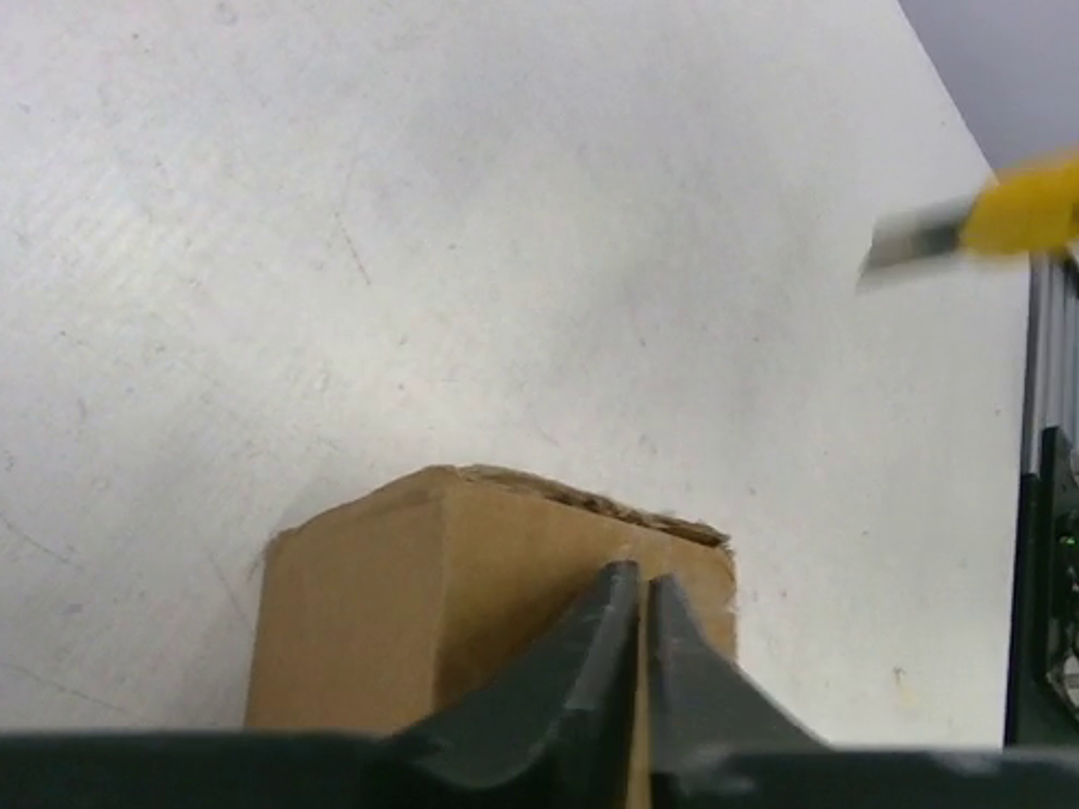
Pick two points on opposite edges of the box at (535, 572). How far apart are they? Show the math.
Actual size ≈ 9.3 cm
Edge pixels: (258, 633), (718, 532)
Size in pixels = sqrt((718 - 258)^2 + (633 - 532)^2) = 471 px
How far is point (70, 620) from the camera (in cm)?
15.1
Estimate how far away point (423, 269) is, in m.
0.224
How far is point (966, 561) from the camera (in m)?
0.443
